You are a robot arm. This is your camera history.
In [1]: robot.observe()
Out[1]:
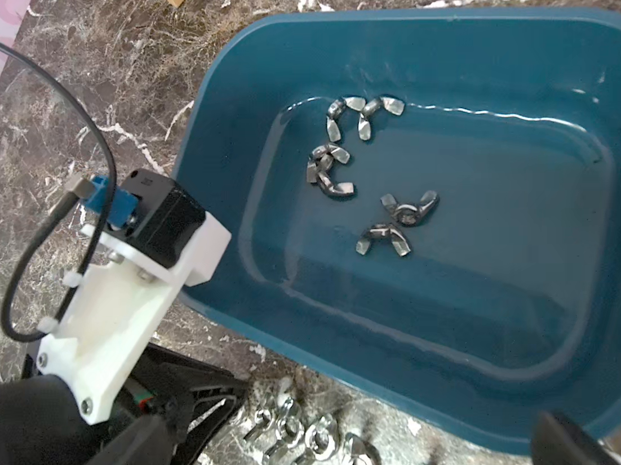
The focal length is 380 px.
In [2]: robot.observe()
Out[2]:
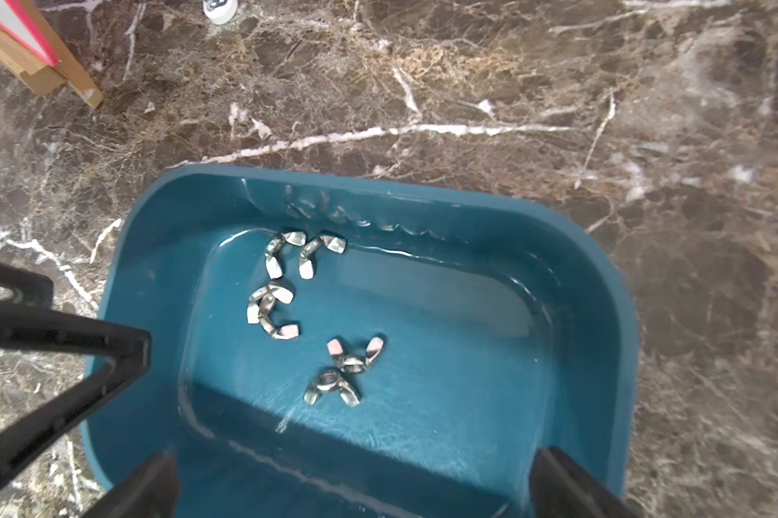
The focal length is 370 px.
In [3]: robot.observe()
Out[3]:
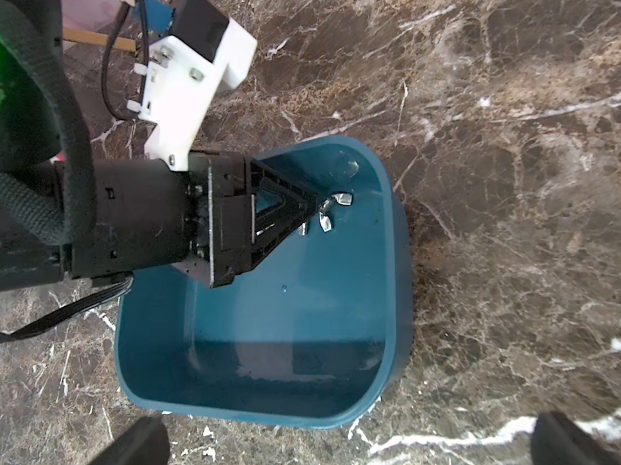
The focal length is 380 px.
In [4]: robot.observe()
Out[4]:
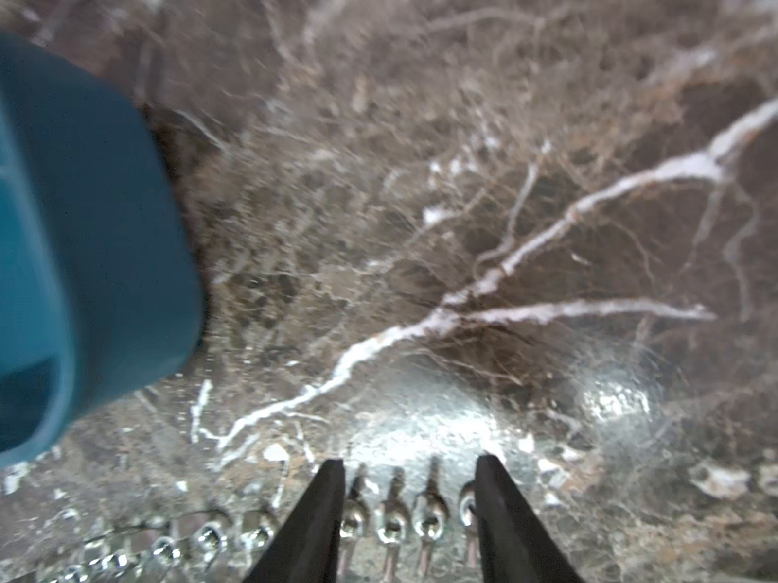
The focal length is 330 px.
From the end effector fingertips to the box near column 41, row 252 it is 13cm.
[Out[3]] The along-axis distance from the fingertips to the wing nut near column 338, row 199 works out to 22cm.
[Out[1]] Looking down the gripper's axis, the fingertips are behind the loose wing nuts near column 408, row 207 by 15cm.
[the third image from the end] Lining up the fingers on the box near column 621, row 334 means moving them 9cm to the right and 1cm up.
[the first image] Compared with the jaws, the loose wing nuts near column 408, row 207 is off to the right.
